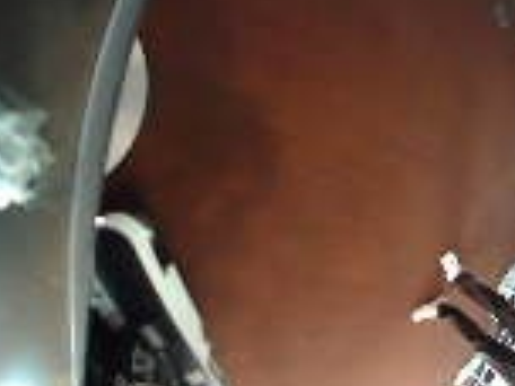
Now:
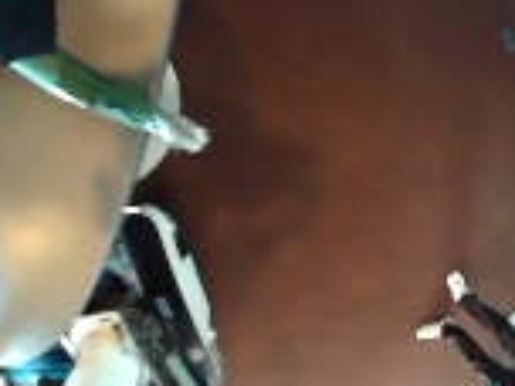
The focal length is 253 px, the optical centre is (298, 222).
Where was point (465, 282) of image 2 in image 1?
[458, 262]
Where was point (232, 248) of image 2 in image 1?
[218, 247]
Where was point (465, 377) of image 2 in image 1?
[454, 349]
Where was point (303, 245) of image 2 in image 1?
[297, 236]
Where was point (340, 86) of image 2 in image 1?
[335, 55]
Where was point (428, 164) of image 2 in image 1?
[425, 141]
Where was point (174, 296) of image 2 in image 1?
[164, 323]
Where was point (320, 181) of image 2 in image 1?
[314, 163]
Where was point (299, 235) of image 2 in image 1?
[293, 225]
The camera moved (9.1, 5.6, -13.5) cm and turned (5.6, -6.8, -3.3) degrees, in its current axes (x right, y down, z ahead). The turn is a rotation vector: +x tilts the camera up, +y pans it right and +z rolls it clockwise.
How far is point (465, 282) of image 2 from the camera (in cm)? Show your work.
In image 1: (458, 262)
Lens distortion: too large to triangulate
Estimated depth ≈ 149.6 cm
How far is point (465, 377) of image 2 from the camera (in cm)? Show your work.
In image 1: (454, 349)
Lens distortion: too large to triangulate
Estimated depth ≈ 194.9 cm
